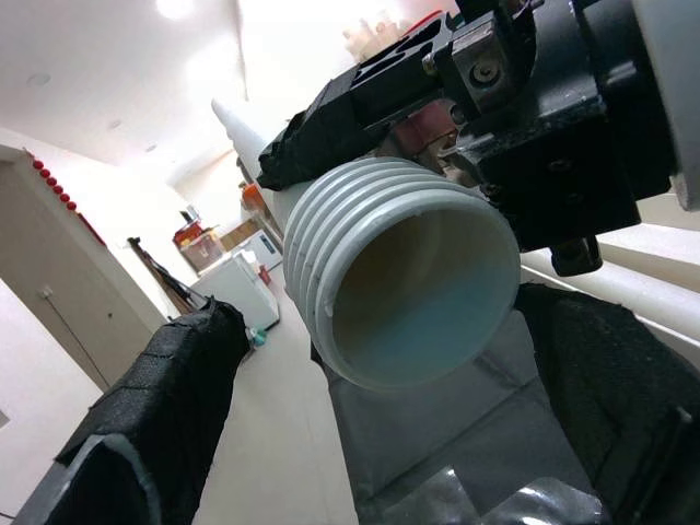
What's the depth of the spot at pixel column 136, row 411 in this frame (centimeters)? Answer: 6.3 cm
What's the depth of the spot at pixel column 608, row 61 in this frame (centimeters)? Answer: 8.5 cm
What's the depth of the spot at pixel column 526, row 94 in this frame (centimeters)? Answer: 9.2 cm
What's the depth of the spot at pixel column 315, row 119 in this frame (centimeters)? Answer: 13.8 cm
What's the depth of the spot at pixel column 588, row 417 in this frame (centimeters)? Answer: 7.6 cm
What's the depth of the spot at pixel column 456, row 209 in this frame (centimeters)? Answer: 9.2 cm
